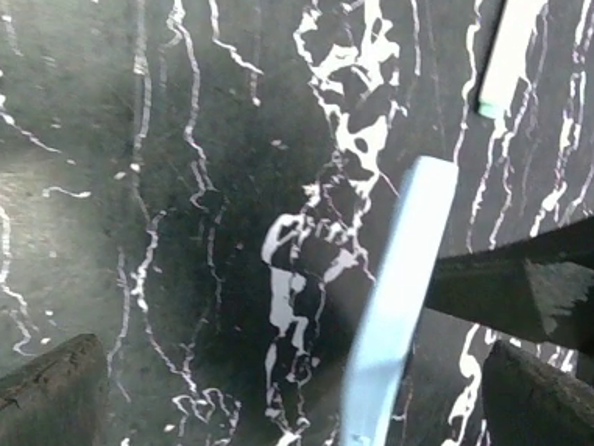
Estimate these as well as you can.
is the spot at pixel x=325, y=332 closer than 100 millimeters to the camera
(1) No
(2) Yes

1

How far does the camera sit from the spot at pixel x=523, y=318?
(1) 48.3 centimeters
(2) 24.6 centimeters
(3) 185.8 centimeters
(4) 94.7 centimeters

2

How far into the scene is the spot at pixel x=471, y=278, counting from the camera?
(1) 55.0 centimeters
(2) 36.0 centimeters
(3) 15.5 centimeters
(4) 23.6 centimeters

4

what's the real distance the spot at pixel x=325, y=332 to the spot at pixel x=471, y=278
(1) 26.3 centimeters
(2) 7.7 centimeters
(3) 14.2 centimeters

2

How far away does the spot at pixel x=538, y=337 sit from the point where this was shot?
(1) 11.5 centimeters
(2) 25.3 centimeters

2

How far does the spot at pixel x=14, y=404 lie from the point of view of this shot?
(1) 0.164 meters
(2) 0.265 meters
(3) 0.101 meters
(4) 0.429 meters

3

